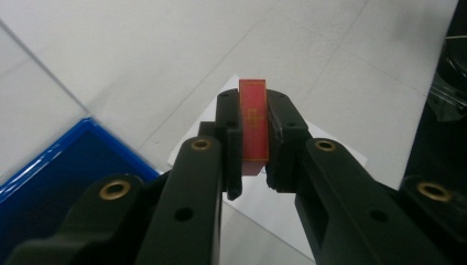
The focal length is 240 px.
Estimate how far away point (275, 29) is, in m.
0.27
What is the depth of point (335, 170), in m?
0.07
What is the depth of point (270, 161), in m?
0.10
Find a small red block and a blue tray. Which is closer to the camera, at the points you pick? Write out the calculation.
Small red block: at (253, 127), depth: about 10.5 cm
Blue tray: at (50, 182), depth: about 16.2 cm
Compare the depths: 10.5 < 16.2
Answer: small red block
